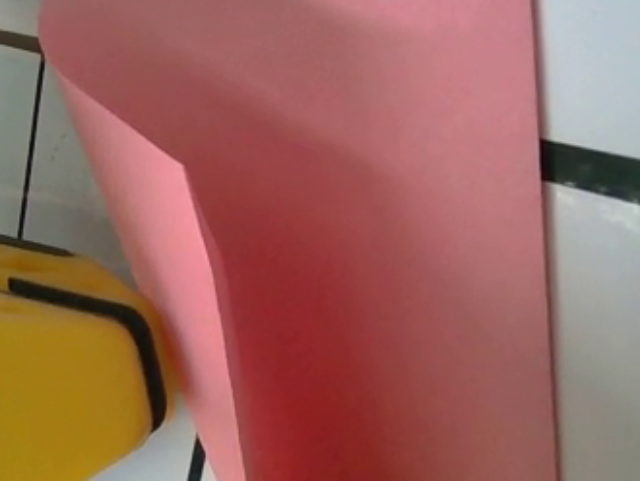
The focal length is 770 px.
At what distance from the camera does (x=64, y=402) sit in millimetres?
84

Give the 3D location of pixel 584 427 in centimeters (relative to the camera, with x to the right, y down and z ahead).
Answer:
(2.6, 1.8, 7.6)

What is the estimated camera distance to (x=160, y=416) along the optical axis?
0.319 ft

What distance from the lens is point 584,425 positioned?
76mm

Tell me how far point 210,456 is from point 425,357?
0.048m

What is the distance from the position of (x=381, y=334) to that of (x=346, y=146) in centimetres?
2.5

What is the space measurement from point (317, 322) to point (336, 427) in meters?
0.014

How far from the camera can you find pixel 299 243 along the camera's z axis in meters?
0.107

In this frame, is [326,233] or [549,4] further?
[326,233]

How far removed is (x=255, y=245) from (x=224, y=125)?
21mm

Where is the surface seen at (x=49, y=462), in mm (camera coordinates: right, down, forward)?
(-31, 25, 83)

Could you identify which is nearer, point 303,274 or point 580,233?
point 580,233

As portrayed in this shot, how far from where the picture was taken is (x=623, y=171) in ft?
0.247

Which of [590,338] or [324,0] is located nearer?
[590,338]

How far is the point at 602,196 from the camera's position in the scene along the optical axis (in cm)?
7.7

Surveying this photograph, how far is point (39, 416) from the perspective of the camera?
0.270ft

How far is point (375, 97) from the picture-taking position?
9.8cm

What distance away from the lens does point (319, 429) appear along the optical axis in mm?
103

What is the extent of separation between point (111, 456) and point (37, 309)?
2.0cm

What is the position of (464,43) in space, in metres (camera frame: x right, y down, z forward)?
(0.016, -0.022, 0.089)
